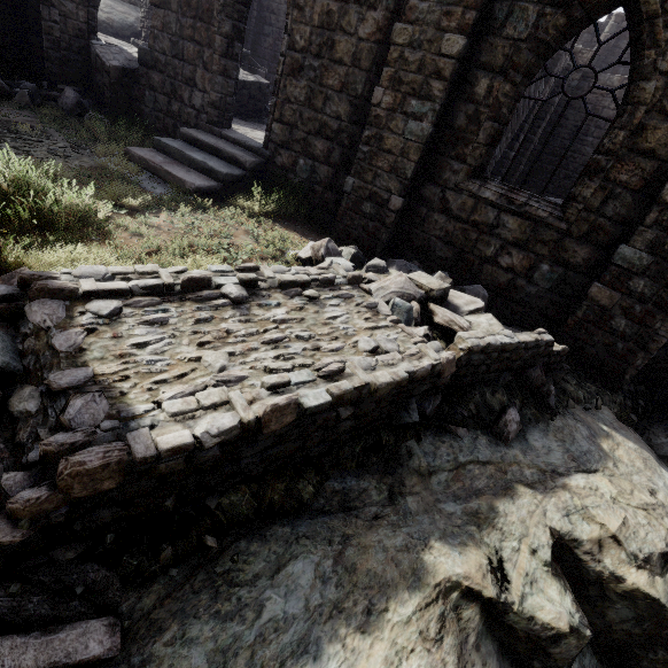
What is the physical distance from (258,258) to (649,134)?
624 centimetres

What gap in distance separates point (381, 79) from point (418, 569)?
7655 mm

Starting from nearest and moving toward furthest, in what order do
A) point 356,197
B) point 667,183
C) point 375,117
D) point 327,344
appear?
point 327,344
point 667,183
point 375,117
point 356,197

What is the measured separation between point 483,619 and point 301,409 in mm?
2107

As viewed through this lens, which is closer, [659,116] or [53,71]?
[659,116]

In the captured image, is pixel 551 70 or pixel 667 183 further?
pixel 551 70

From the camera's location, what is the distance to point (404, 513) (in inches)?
132

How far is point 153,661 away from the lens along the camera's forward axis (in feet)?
6.69

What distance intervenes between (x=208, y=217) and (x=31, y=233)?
2.99 meters

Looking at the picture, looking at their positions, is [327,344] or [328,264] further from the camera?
[328,264]

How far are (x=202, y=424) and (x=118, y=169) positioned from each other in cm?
741

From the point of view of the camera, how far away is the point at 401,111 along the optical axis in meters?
6.81

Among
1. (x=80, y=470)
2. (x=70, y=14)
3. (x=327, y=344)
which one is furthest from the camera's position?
(x=70, y=14)

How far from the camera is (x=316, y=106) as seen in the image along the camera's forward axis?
7.96 meters

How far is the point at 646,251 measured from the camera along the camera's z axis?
569cm

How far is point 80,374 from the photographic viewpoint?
2.42 meters

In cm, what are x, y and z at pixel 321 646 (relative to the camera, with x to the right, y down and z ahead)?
(-8, 191, 228)

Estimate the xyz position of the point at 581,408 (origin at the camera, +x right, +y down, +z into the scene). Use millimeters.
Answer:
(3845, 1146, 5849)

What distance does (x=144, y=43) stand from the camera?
1479 cm

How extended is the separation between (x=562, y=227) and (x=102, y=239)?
7372 millimetres

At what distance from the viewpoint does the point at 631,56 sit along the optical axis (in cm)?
552

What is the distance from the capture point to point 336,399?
9.51ft

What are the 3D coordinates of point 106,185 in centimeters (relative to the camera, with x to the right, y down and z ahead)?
(-426, -278, 669)
